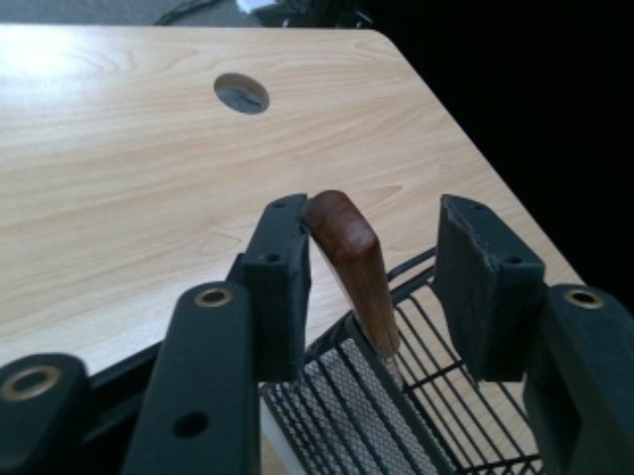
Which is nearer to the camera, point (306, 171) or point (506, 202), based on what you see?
point (306, 171)

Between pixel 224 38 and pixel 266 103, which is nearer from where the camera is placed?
pixel 266 103

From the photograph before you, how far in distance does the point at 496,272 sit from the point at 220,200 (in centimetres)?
26.1

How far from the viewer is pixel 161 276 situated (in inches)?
10.57

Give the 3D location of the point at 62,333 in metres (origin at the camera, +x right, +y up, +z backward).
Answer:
(-0.132, -0.050, -0.232)

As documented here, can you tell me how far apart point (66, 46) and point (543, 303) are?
1.251ft

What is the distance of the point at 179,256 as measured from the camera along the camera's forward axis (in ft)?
0.917

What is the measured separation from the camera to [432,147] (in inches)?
17.87

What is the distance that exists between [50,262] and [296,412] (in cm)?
16.0

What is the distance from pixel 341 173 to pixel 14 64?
24.8 centimetres

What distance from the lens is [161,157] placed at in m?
0.315

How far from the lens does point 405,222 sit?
376 mm

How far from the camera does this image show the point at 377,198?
378mm

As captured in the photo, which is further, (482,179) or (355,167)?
(482,179)

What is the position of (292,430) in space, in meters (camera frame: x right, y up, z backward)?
(-0.013, -0.104, -0.232)

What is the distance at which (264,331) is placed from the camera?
84 mm

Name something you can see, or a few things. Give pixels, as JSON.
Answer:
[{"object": "mesh", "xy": [379, 400]}, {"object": "brown wooden utensil handle", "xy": [355, 260]}]

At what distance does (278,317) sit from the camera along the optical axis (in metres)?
0.082
